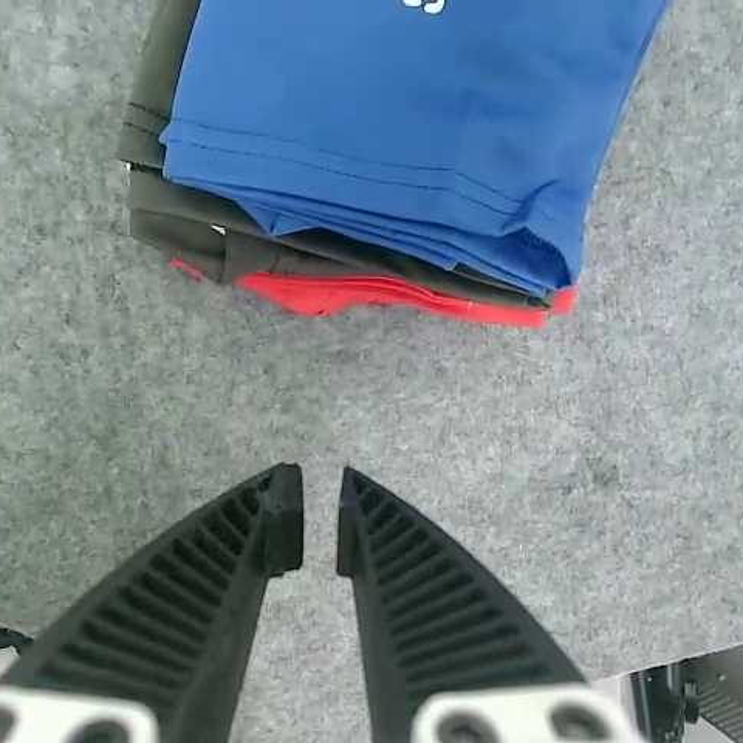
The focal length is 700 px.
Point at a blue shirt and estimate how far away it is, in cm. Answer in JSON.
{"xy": [409, 93], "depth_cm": 22.2}
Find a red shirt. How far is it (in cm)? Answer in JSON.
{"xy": [378, 293], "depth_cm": 25.7}
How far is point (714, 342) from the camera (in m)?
0.322
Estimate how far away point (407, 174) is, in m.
0.216
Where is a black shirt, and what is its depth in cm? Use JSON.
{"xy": [169, 194], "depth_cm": 22.6}
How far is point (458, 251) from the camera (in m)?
0.225
